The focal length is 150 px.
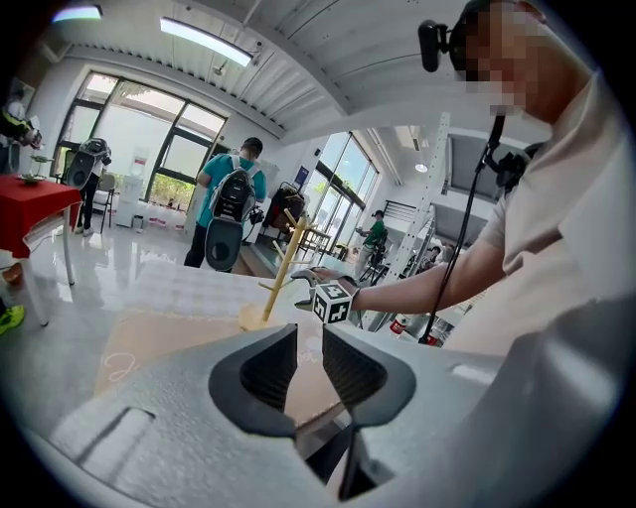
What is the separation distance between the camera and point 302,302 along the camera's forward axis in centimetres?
43.8

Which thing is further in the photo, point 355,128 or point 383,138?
point 383,138

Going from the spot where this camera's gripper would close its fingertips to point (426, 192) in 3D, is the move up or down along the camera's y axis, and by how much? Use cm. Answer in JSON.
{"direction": "up", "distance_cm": 31.9}

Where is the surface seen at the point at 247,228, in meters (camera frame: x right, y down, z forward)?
(-1.364, -0.472, 2.834)

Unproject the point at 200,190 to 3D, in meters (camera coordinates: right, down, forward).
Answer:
(-2.110, -1.137, 2.225)

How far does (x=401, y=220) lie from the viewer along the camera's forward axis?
5.291m

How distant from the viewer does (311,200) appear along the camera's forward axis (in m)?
4.382

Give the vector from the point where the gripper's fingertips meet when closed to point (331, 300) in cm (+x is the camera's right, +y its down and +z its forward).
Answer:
(2.3, 4.5, 19.0)

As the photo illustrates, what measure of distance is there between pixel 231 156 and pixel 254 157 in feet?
0.778

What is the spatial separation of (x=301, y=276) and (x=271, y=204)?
3.141 m

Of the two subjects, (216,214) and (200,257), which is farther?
(200,257)

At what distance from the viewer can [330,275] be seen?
407 millimetres

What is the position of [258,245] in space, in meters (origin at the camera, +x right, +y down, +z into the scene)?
(-1.246, -0.146, 3.144)

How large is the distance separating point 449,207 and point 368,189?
5917 mm

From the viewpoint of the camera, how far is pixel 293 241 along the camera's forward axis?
1.294ft

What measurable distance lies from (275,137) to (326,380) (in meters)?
4.020

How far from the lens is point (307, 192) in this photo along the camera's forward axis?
13.708 feet

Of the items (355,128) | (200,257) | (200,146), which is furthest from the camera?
(200,146)

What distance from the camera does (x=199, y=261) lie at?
1269 millimetres

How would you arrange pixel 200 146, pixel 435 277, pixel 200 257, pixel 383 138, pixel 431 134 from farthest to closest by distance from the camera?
pixel 383 138
pixel 431 134
pixel 200 146
pixel 200 257
pixel 435 277

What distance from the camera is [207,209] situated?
1105 millimetres

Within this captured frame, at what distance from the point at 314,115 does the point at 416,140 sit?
11.869ft

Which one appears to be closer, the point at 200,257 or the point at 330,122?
the point at 200,257

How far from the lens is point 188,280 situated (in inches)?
16.69

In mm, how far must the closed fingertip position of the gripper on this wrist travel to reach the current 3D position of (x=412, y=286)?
312

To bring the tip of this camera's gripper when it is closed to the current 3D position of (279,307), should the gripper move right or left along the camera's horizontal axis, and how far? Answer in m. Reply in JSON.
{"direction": "left", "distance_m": 0.149}

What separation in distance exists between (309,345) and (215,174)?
1.426 meters
